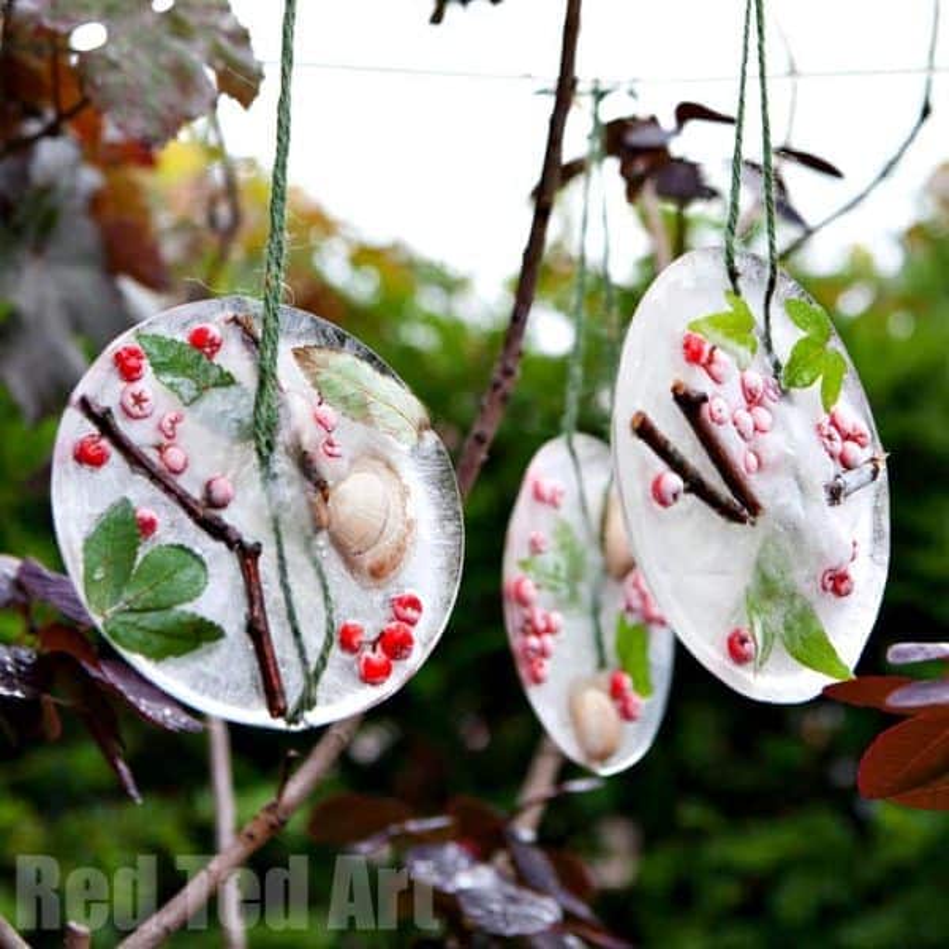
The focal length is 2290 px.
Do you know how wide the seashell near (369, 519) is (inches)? 0.8 in.
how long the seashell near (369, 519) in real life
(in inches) 1.2 in.
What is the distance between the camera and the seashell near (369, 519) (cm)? 54.4 cm.
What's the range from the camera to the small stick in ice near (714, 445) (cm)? 57.8 cm.
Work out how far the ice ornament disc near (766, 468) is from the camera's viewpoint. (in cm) 58.6 cm.
